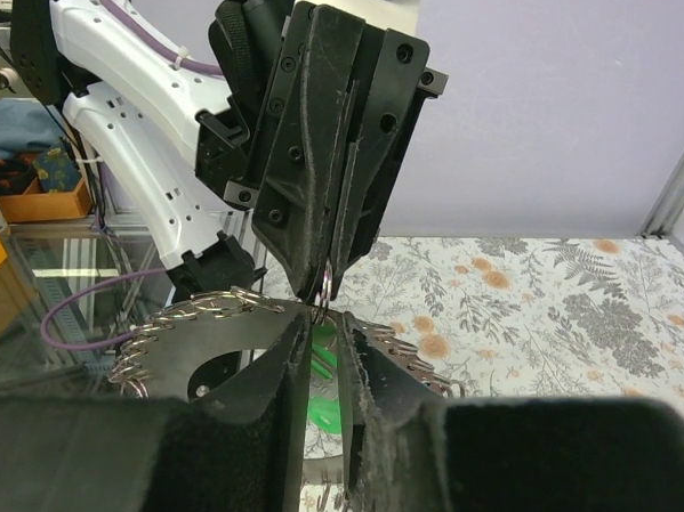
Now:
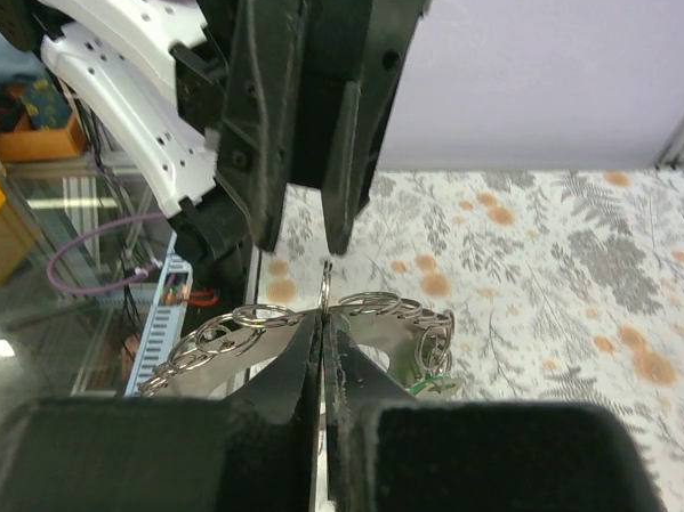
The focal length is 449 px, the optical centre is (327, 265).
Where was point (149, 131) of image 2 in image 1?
[159, 186]
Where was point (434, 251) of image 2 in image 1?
[431, 313]
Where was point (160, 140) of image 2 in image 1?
[169, 195]
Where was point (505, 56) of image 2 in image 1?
[492, 131]
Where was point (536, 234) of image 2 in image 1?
[531, 297]
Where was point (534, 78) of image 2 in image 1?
[521, 151]
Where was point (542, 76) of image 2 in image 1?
[528, 150]
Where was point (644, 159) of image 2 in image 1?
[631, 228]
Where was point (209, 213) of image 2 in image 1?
[211, 268]
